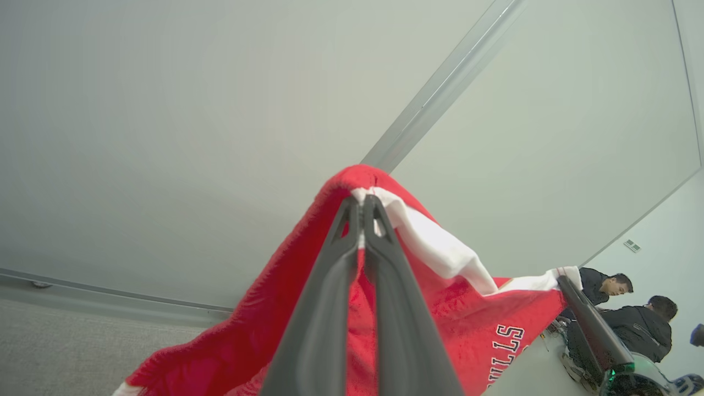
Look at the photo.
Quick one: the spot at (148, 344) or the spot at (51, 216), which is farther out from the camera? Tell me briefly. The spot at (51, 216) is further away.
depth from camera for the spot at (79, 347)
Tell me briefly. Roughly 9.6 inches.
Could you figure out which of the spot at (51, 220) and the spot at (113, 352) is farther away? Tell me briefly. I'd go with the spot at (51, 220).
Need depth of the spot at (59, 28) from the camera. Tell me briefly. About 11.3 inches.
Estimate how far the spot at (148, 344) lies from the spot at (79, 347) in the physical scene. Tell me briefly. Approximately 2.8 inches.
